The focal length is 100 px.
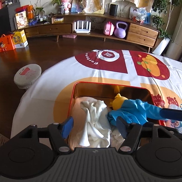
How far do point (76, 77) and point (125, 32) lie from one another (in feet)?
4.718

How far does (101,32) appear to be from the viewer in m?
1.509

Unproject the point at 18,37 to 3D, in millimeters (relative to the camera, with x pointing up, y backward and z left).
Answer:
(910, -1286, 1237)

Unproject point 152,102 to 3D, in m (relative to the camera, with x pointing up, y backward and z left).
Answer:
(-0.025, -0.207, -0.139)

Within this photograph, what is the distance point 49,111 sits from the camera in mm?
245

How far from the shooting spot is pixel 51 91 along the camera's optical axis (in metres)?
0.288

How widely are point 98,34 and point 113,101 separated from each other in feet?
5.037

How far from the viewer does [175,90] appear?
33.0cm

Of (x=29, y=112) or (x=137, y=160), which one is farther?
(x=29, y=112)

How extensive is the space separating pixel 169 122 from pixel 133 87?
0.152 metres

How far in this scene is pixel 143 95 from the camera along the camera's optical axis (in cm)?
24.3

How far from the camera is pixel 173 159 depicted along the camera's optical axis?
3.7 cm

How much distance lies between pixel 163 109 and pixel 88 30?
5.467 feet

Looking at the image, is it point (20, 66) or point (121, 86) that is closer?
point (121, 86)

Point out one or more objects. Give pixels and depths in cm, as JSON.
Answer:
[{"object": "tin", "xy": [109, 85], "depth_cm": 23.8}, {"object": "counter", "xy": [68, 78], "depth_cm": 32.5}]

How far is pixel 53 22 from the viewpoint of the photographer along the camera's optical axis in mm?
1284

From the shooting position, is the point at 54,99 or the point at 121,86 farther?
the point at 54,99

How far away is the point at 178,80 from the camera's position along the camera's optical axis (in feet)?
1.238
